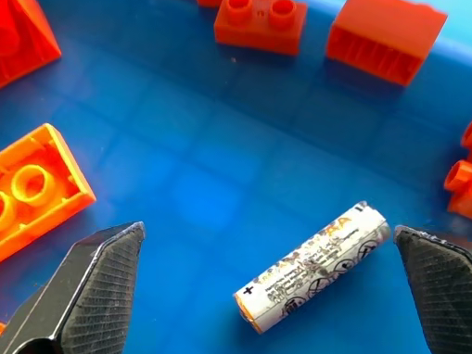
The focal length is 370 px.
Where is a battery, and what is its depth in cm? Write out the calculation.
Position in the image: (269, 297)
Edges: (243, 317), (381, 216)
Span in pixels = sqrt((381 - 243)**2 + (317 - 216)**2) = 171 px
True span ~ 4.8 cm
Depth = focal length * true span / span in pixels = 370 * 4.8 / 171 = 10.4 cm
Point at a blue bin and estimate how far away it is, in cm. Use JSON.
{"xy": [236, 149], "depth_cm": 12.7}
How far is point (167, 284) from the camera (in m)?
0.12
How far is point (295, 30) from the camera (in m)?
0.13
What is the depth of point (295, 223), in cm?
11.8
